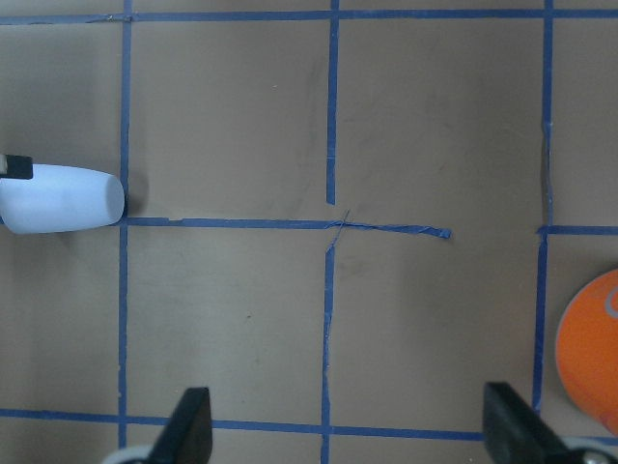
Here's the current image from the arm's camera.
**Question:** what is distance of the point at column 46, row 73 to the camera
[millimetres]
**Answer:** approximately 533 mm

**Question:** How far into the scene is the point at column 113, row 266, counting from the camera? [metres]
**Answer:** approximately 0.535 m

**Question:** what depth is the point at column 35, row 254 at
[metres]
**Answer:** approximately 0.542 m

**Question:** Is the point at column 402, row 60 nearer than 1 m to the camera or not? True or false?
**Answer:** true

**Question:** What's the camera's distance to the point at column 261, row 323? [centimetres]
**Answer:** approximately 52.6 cm

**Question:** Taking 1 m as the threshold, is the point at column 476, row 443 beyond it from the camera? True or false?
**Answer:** false

